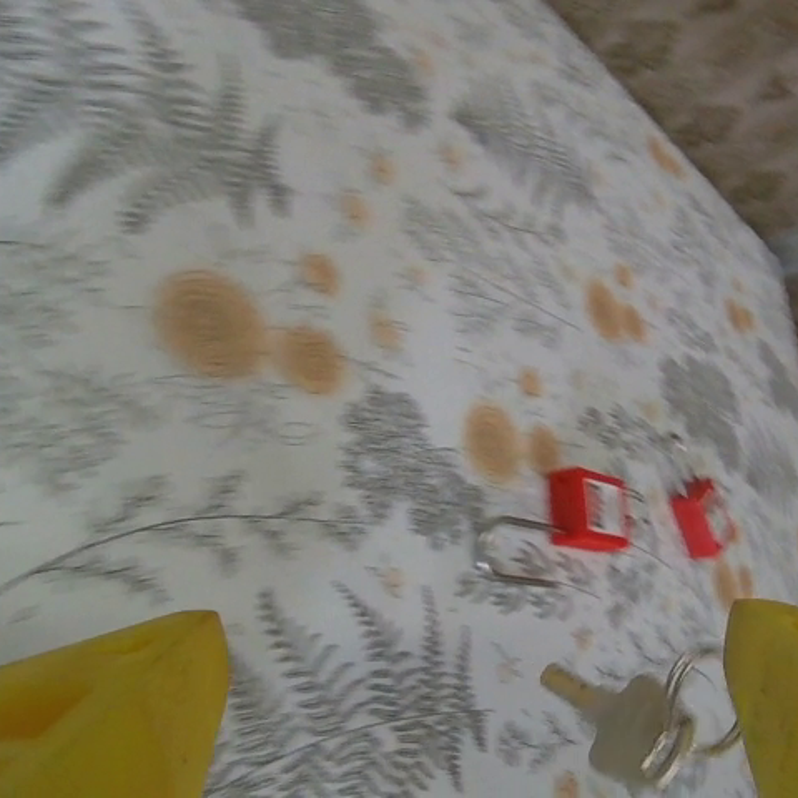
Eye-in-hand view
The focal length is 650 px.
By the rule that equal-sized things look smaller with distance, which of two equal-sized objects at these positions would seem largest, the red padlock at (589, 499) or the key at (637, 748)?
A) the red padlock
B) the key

B) the key

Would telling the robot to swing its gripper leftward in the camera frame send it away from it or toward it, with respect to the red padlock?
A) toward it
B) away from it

B) away from it

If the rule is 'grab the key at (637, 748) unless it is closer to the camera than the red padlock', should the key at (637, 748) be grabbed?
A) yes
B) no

B) no

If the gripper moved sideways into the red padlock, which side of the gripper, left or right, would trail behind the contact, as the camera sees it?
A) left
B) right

A) left

